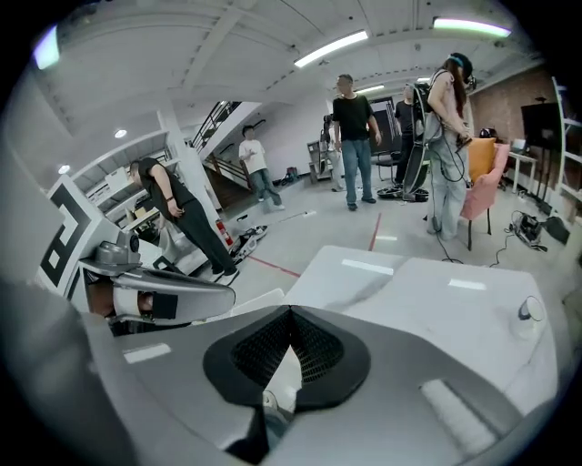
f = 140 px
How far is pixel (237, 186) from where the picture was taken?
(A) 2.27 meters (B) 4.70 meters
B

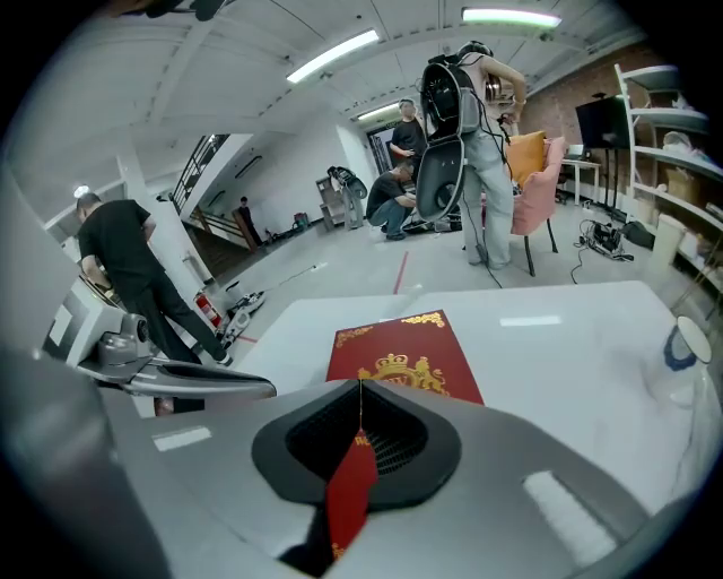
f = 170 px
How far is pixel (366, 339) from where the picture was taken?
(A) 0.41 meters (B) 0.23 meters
B

